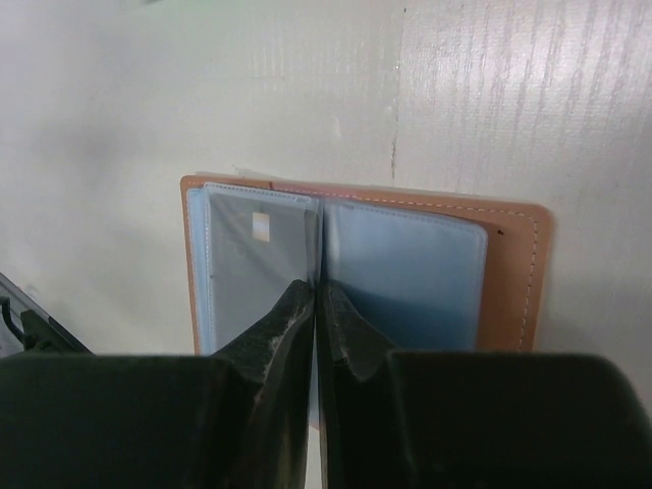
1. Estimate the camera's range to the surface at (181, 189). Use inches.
From the lens, the surface at (181, 189) is about 8.0 in away.
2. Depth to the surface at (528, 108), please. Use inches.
The depth of the surface at (528, 108) is 4.0 in.
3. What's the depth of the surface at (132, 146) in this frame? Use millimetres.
The distance between the lens and the surface at (132, 146) is 229 mm.
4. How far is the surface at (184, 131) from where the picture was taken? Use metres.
The distance between the lens and the surface at (184, 131) is 0.195 m.
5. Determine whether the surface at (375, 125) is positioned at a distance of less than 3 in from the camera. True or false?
False
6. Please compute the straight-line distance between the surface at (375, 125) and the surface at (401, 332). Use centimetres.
The segment joining the surface at (375, 125) and the surface at (401, 332) has a length of 6.7 cm.
